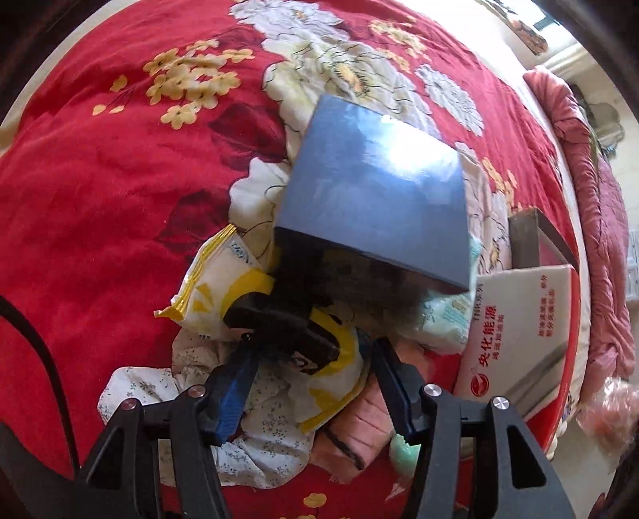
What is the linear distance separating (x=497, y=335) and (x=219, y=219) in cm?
18.6

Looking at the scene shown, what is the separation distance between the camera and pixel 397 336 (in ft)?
0.424

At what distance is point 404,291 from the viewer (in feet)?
0.320

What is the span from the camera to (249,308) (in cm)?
9.1

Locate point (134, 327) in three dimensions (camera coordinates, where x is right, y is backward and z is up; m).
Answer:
(-0.094, -0.100, -0.025)

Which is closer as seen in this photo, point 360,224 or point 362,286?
point 360,224

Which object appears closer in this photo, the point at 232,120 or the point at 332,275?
the point at 332,275

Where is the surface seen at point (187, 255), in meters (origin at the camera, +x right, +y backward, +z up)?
(-0.066, -0.112, 0.012)

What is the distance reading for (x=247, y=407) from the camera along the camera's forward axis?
104mm

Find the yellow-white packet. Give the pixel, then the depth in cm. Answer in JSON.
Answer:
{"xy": [224, 292], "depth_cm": 9.2}

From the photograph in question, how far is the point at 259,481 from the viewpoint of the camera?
9.0 cm

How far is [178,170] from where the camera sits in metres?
0.110

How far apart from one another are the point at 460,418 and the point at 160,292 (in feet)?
0.454

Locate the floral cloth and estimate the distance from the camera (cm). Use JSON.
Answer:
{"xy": [260, 435], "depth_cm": 9.9}

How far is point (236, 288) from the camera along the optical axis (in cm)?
9.5

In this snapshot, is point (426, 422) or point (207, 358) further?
point (207, 358)

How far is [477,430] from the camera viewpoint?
6.0cm

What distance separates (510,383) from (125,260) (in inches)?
9.25

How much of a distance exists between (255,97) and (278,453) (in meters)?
0.209
